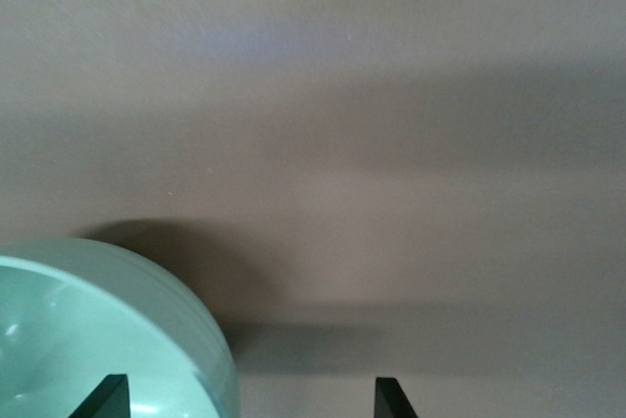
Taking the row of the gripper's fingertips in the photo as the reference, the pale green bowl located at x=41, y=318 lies above it.
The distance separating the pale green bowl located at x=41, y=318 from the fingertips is 10.1 centimeters.
